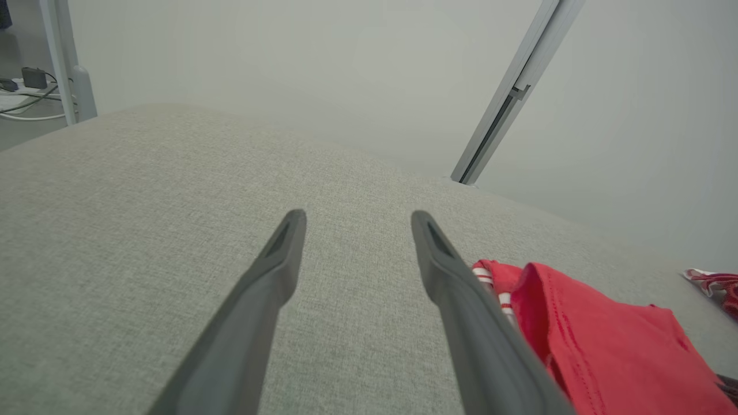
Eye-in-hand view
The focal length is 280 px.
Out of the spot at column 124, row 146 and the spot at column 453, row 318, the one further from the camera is the spot at column 124, row 146.
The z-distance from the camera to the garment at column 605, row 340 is 0.169 m.
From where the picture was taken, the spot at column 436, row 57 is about 0.598 m away.
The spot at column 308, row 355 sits 0.158 m from the camera.
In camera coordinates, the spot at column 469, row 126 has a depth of 0.667 m.
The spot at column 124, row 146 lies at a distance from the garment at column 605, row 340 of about 0.434 m.
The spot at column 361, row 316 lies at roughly 0.186 m from the camera.
